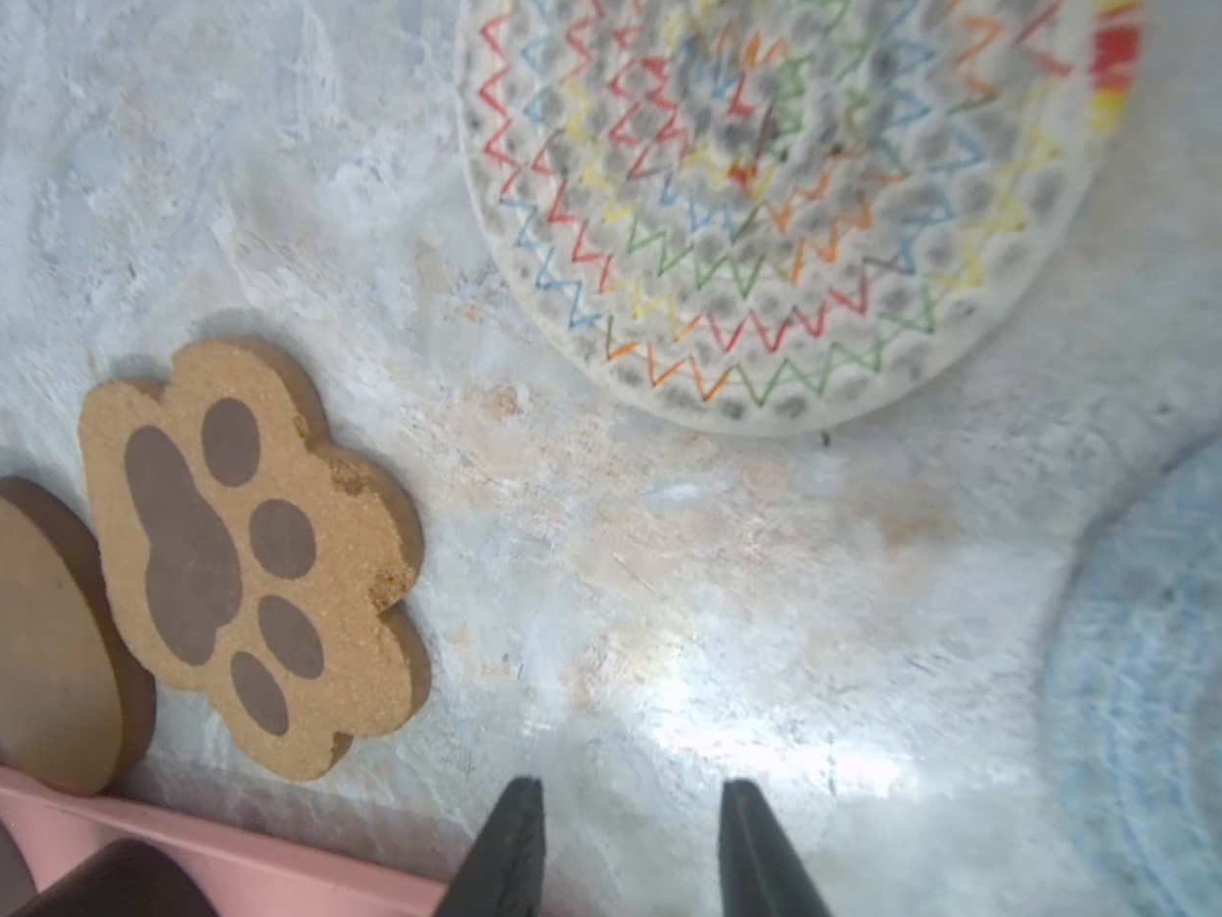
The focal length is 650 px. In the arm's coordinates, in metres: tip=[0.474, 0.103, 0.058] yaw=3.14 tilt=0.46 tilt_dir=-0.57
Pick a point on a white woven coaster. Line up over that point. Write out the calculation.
White woven coaster: pixel (797, 133)
Where the gripper would land: (703, 661)
Offset right in the picture ≈ 0.014 m
Offset up in the picture ≈ 0.092 m
Picture right, in the arm's axes = (cos(yaw), sin(yaw)) = (cos(3.14), sin(3.14)) = (-1.000, 0.002)
Picture up, in the arm's axes = (-sin(yaw), cos(yaw)) = (-0.002, -1.000)
Move = offset right × picture right + offset up × picture up = 0.014 × (-1.000, 0.002) + 0.092 × (-0.002, -1.000) = (-0.014, -0.092) m
Goal = tip + move = (0.474, 0.103) + (-0.014, -0.092) = (0.460, 0.011) m
Length of the move = √((-0.014)² + (-0.092)²) = 0.093 m
Already lined up (within 0.02 m)? 0.093 ≥ 0.02, so no
